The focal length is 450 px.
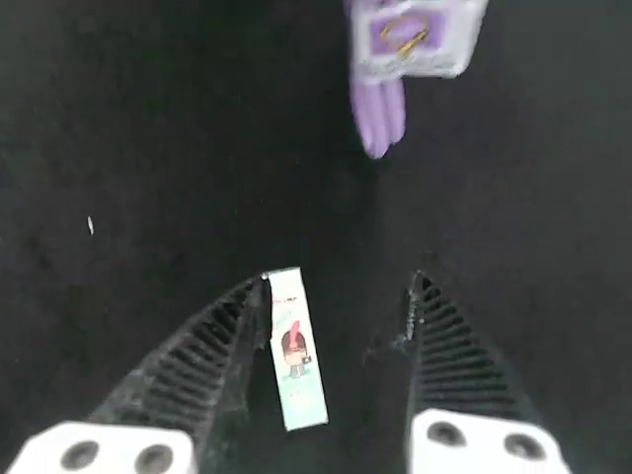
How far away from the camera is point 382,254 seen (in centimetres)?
20.2

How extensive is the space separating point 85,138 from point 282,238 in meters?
0.09

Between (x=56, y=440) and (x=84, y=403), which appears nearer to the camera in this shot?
(x=56, y=440)

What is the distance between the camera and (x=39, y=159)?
185mm

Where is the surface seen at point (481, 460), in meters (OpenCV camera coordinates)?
(0.027, 0.036, 0.072)

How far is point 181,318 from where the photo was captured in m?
0.19

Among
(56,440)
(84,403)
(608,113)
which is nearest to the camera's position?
(56,440)

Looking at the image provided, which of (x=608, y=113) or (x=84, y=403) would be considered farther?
(x=608, y=113)

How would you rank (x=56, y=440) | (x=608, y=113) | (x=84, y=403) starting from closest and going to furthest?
(x=56, y=440)
(x=84, y=403)
(x=608, y=113)

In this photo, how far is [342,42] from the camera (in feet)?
0.69

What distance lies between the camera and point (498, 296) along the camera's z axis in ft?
0.68

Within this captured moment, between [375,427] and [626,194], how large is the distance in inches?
6.59

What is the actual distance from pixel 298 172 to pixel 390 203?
0.146 ft

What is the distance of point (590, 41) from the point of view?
231 mm

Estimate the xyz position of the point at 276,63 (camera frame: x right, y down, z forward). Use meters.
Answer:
(-0.016, -0.077, 0.206)

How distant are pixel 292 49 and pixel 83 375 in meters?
0.17

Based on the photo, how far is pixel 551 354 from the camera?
20.7 cm

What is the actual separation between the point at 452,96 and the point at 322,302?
117 mm

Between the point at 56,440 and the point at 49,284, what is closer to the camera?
the point at 56,440

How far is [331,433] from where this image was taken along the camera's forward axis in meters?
0.19

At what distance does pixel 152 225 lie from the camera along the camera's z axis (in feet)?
0.62

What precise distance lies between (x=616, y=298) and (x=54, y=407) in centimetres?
25.3

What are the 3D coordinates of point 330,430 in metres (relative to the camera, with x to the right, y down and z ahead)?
(0.008, 0.083, 0.189)
